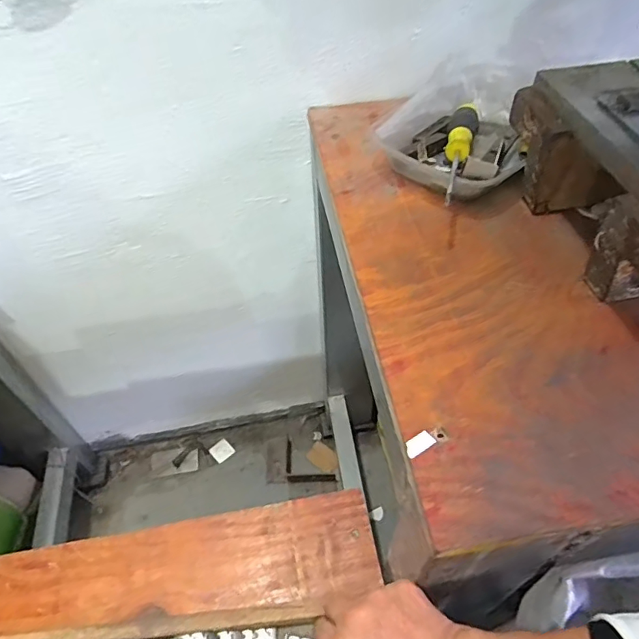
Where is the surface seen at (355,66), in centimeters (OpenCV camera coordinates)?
(4.1, -29.3, 56.9)

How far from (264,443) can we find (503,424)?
0.861 meters

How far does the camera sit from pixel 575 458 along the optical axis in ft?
0.971

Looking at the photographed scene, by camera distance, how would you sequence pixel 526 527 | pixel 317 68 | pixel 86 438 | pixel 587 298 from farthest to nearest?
1. pixel 86 438
2. pixel 317 68
3. pixel 587 298
4. pixel 526 527

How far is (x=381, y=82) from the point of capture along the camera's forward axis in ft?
1.916

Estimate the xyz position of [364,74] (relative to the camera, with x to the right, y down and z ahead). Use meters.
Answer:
(0.052, -0.287, 0.576)

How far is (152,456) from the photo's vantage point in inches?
43.84

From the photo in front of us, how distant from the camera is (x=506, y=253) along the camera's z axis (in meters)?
0.412

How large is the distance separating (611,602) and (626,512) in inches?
18.37

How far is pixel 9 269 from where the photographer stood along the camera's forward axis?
68.5 centimetres

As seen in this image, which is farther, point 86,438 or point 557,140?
point 86,438

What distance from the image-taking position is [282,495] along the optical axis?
1035 millimetres

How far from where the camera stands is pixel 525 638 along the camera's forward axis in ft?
0.946

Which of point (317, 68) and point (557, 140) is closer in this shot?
point (557, 140)

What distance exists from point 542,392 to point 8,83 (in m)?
0.585

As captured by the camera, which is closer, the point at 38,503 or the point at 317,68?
the point at 317,68

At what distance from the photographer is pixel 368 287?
1.291 feet

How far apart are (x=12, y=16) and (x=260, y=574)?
58.1 centimetres

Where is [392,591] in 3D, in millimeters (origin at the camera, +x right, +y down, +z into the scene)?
(49, 182, 329)

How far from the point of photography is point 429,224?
0.441 meters

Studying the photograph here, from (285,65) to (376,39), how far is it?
10.6 cm

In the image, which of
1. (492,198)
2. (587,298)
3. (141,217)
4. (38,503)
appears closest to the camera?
(587,298)

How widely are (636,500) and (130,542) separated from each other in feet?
1.476
